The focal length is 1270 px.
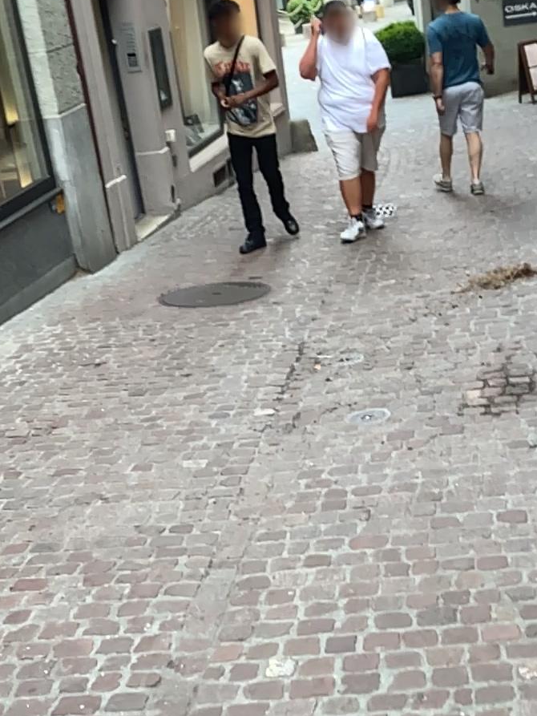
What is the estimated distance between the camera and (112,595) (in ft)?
12.5

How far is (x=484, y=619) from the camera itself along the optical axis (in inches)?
131

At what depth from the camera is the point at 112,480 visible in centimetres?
478

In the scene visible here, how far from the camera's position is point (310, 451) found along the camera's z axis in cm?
481

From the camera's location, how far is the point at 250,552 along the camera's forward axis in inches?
156
